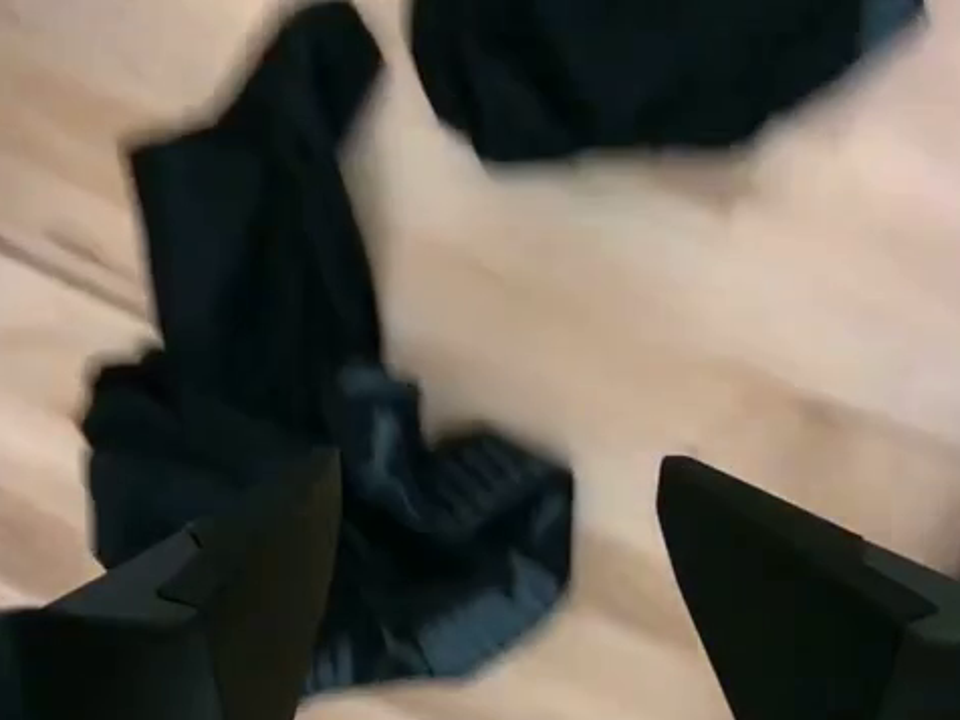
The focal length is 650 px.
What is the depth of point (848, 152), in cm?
23.7
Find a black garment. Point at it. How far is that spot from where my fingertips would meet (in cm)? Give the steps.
Where the fingertips would meet: at (506, 478), depth ≈ 10.9 cm
Black garment: at (557, 77), depth ≈ 22.2 cm
Forward = object depth - fingertip depth = 22.2 - 10.9 = 11.3 cm
Right of the fingertips ≈ 2.9 cm
Down from the fingertips ≈ -11.8 cm
Distance = √(forward² + right² + down²) = √(11.3² + 2.9² + (-11.8)²) = 16.6 cm
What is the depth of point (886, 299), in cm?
24.7
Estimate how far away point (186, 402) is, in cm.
27.4
